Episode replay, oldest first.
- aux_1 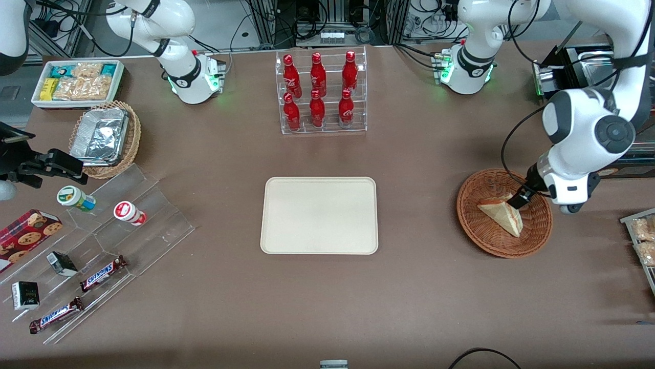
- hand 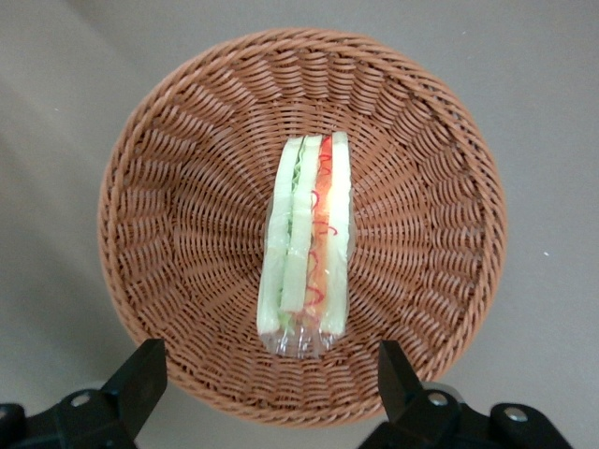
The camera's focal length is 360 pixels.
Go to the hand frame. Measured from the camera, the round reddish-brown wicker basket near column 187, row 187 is 300 mm away.
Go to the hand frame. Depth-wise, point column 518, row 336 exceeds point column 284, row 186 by 87 mm.
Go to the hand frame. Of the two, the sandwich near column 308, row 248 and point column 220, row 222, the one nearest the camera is the sandwich near column 308, row 248.
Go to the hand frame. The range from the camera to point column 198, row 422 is 349 mm.
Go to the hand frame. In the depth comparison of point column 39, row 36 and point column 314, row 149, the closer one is point column 314, row 149.
